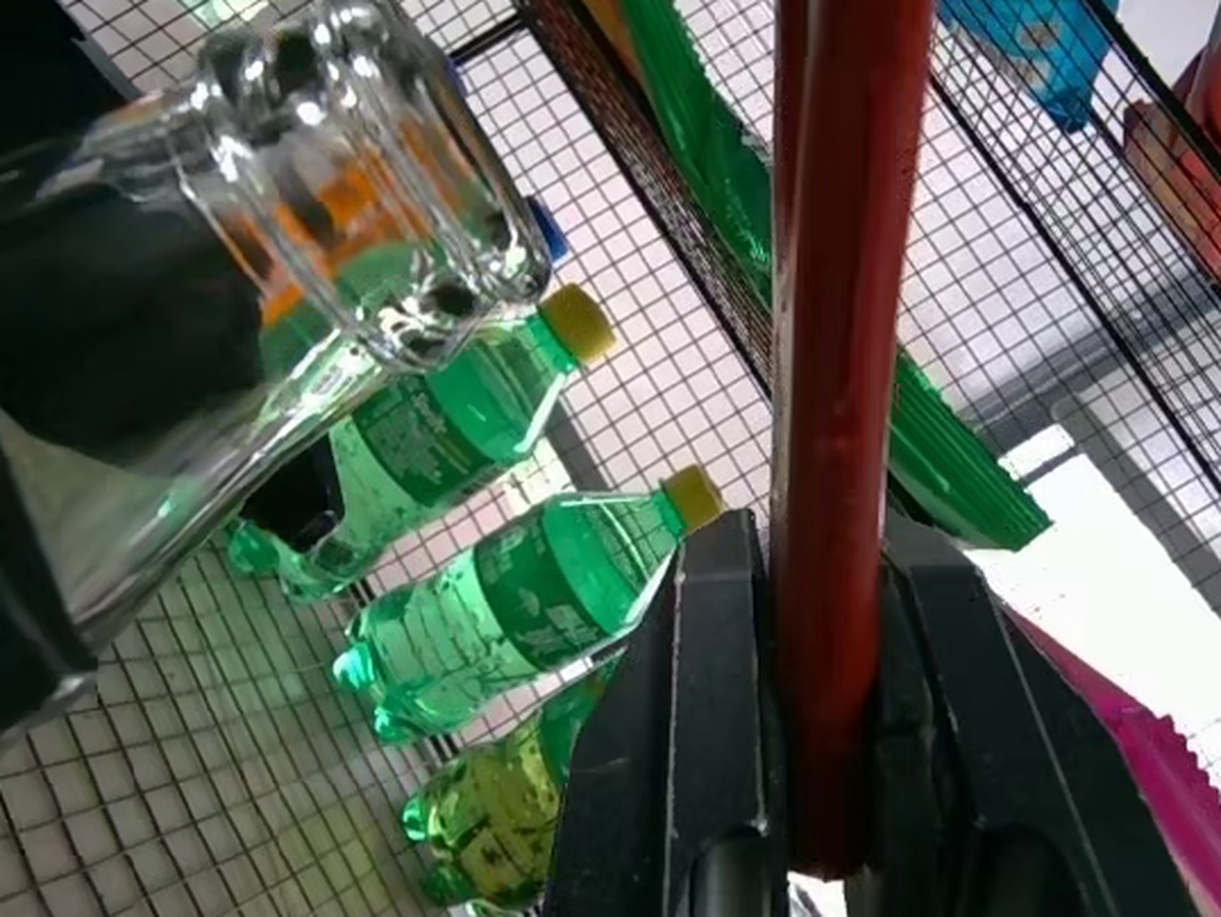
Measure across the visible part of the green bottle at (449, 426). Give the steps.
Physical span ≈ 16.4 cm
Edges: (248, 573), (602, 315)
Span in pixels = sqrt((602 - 248)^2 + (573 - 315)^2) = 438 px
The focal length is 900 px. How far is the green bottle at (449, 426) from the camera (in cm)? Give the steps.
Distance from the camera = focal length * physical span / span in pixels = 900 * 16.4 / 438 = 33.7 cm
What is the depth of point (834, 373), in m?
0.06
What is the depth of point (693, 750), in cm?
6.3
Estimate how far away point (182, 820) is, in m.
0.24
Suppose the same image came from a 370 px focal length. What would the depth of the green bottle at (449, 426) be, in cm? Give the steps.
Distance from the camera = focal length * physical span / span in pixels = 370 * 16.4 / 438 = 13.9 cm
